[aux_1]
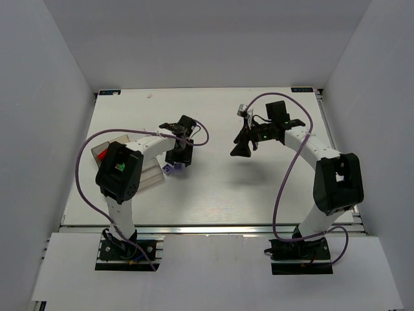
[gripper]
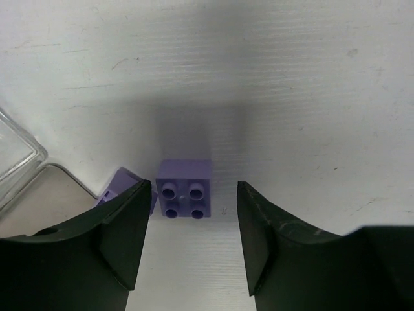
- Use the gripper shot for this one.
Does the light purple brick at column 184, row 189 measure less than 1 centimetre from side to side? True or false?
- False
